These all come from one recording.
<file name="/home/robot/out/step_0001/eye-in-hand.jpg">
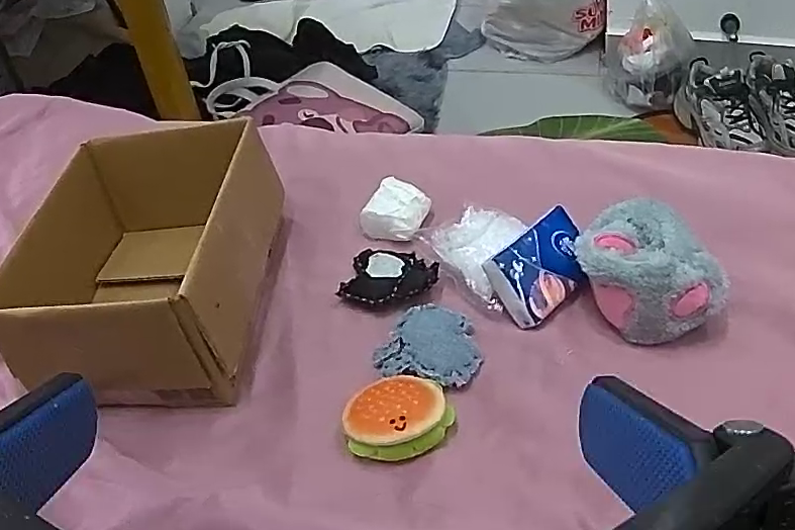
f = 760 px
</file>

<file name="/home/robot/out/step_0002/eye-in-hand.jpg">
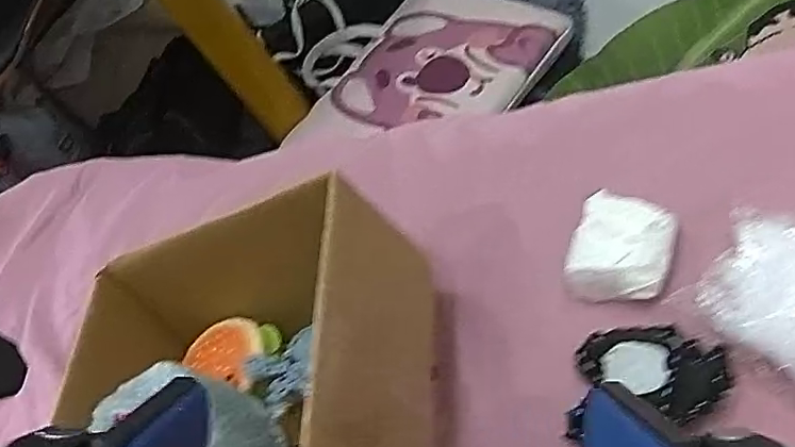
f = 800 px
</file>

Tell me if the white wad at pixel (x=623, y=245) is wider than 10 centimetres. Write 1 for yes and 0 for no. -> 0
